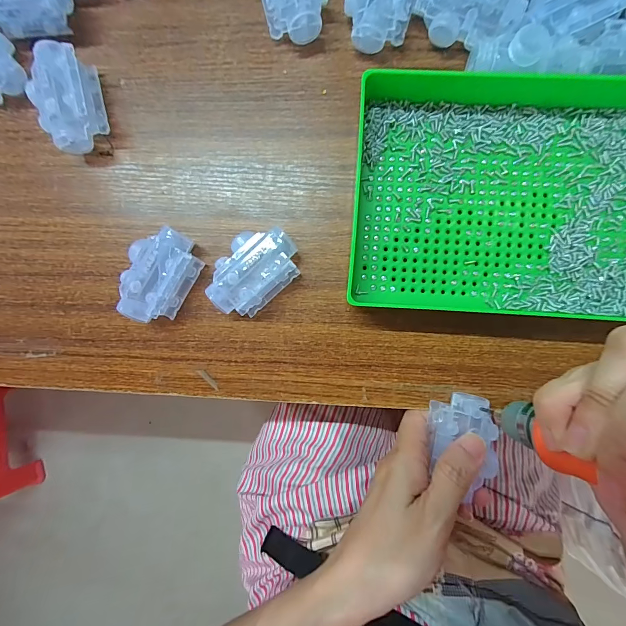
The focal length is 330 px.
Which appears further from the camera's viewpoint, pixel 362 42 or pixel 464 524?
pixel 464 524

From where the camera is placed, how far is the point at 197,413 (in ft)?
3.394

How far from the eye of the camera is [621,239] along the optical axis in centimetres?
22.4

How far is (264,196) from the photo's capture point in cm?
25.1

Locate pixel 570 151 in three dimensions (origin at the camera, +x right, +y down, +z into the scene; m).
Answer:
(0.175, -0.110, 0.223)

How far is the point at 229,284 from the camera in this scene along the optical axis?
22.4cm

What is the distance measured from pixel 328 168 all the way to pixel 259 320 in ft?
0.416

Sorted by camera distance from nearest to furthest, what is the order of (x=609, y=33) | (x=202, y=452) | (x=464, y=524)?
1. (x=609, y=33)
2. (x=464, y=524)
3. (x=202, y=452)

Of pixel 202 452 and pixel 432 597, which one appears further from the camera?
pixel 202 452

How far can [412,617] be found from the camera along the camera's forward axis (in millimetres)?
271

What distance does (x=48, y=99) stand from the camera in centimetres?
22.7

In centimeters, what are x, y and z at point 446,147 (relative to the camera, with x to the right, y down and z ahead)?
(9.3, -11.5, 22.8)

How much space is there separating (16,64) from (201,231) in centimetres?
18.3

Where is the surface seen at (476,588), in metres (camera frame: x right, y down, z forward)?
(0.139, 0.234, 0.279)

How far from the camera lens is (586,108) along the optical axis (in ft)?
0.724

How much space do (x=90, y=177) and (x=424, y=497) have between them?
32.9 cm

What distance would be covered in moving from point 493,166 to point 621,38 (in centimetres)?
10.3

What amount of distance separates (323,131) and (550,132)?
0.156 metres

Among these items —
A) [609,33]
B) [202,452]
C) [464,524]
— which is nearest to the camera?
[609,33]

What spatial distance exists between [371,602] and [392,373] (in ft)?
0.445

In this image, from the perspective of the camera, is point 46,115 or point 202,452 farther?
point 202,452

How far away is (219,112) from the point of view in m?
0.250

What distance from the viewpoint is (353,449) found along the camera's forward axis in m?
0.359
